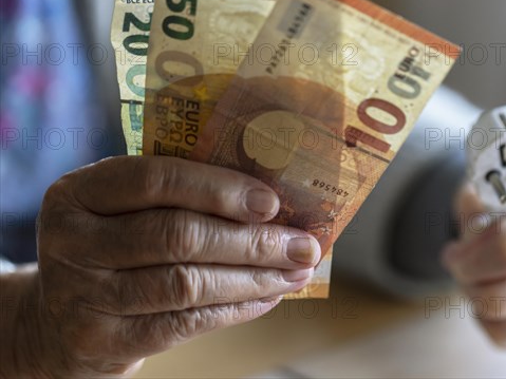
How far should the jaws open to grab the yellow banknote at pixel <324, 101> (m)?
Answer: 0.062
